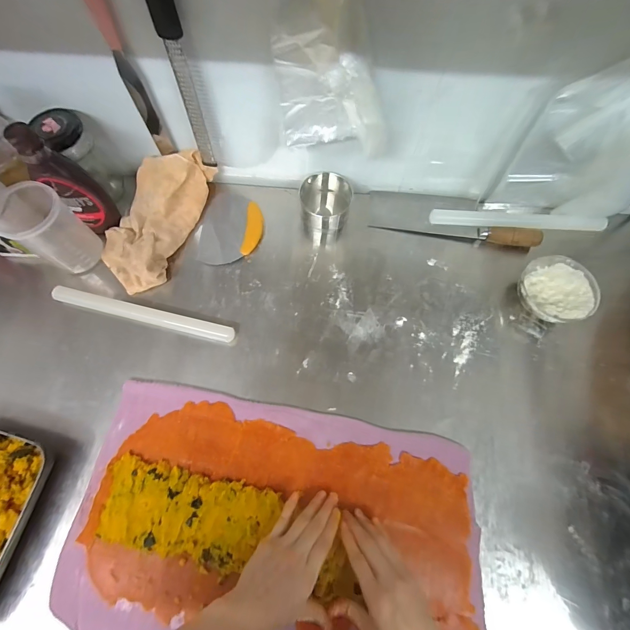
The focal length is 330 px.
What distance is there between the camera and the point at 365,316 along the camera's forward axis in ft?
1.900

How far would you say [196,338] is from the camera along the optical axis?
0.561 metres

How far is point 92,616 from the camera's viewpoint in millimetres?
424

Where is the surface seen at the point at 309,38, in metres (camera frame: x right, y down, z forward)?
(-0.008, -0.334, 0.397)

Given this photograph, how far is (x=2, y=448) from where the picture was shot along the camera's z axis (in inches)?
17.95

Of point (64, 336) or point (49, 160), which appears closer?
point (49, 160)

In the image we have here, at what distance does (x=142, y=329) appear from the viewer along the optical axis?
1.858 ft

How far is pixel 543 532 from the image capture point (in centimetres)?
47.5

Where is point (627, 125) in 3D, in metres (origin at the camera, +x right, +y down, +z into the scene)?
(0.410, -0.251, 0.454)

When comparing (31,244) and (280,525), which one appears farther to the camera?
(31,244)

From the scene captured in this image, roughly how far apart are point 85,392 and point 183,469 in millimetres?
211

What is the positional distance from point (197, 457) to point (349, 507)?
9.12 inches

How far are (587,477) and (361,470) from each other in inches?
12.96

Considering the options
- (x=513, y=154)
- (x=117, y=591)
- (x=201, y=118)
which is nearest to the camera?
(x=117, y=591)

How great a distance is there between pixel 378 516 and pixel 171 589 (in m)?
0.294

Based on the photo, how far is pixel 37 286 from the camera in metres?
0.661

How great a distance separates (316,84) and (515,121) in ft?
1.006

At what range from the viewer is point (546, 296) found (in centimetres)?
58.1

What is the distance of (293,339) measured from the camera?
566 mm

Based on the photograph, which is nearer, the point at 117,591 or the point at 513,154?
the point at 117,591

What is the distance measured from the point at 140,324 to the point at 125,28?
1.389 feet

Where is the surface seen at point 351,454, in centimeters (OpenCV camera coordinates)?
(5.2, 20.6, 49.5)

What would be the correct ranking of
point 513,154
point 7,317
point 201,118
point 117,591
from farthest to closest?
1. point 7,317
2. point 513,154
3. point 201,118
4. point 117,591
